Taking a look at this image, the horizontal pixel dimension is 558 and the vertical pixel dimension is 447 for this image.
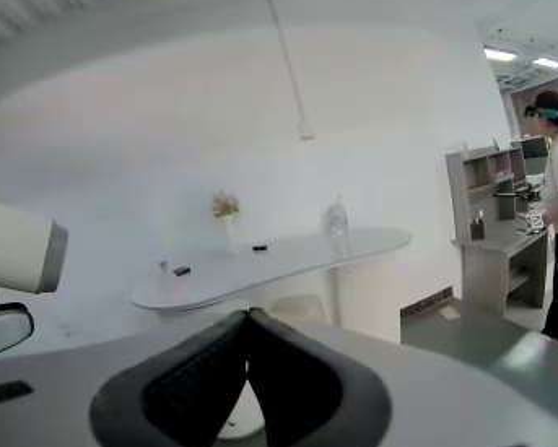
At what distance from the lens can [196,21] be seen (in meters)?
1.120

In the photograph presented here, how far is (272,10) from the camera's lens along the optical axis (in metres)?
1.195

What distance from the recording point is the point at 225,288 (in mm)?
794

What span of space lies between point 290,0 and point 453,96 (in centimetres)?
136.3

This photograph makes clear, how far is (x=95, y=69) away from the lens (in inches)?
40.90

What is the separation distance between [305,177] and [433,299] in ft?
4.190

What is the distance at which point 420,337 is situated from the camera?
4.589ft

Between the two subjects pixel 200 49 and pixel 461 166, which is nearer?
pixel 200 49

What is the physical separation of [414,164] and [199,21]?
1628mm

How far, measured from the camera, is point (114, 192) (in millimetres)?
1167

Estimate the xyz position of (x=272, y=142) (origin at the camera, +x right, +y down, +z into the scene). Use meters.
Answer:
(-0.031, -0.446, 1.298)

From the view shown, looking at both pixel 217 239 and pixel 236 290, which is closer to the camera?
pixel 236 290

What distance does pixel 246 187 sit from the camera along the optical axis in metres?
1.301

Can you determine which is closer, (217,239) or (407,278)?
(217,239)

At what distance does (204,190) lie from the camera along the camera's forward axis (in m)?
1.260

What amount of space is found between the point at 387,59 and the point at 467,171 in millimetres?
934

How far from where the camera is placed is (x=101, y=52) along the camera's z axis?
3.381 ft

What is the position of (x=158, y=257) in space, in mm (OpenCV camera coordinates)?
(-653, 201, 1257)

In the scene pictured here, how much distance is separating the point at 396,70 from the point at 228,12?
3.821ft

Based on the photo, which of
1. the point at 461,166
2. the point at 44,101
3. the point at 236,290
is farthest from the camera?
the point at 461,166

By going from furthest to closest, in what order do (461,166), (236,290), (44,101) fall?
1. (461,166)
2. (44,101)
3. (236,290)

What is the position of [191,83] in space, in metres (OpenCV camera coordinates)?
(-0.484, -0.776, 1.171)

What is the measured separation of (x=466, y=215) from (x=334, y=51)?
54.46 inches
